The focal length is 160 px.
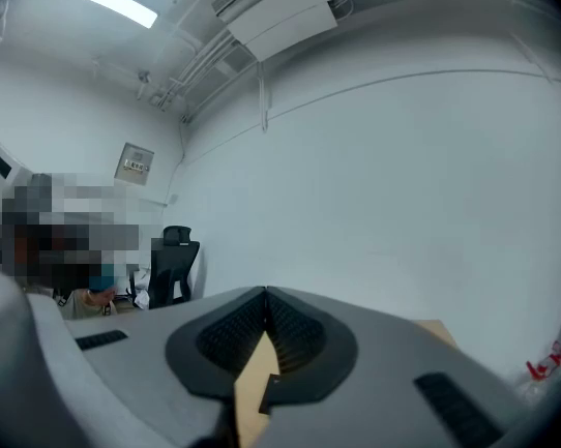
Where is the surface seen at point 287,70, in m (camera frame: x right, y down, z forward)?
(0.095, -1.440, 1.093)

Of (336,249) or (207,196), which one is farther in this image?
(207,196)

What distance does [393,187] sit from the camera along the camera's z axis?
25.00 inches

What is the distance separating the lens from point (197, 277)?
1.379 m

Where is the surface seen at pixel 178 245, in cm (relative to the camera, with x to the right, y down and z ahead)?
(-79.5, 18.3, 108.0)

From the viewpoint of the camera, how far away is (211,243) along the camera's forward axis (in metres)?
1.297

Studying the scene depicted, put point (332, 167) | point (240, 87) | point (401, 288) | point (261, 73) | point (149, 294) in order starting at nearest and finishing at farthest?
1. point (401, 288)
2. point (332, 167)
3. point (149, 294)
4. point (261, 73)
5. point (240, 87)

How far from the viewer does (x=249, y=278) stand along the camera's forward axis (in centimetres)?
102.8

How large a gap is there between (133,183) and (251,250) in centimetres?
182.6

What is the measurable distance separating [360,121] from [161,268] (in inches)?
65.07

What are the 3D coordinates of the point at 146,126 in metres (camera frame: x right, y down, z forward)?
(-1.831, -1.323, 1.463)

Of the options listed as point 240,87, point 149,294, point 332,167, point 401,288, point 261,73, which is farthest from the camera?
point 240,87

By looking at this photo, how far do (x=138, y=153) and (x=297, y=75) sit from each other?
6.905 feet

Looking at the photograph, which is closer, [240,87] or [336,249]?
[336,249]

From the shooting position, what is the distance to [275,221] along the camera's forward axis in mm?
968

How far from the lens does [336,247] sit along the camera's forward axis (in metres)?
0.759

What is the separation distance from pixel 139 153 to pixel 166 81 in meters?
1.007

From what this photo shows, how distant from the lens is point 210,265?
1280mm

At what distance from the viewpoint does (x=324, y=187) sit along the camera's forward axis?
2.695 ft

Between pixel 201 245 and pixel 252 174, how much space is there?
2.782 ft

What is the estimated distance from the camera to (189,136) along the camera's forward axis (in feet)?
6.378

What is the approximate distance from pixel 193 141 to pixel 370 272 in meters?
2.453

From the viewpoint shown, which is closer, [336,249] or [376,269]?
[376,269]
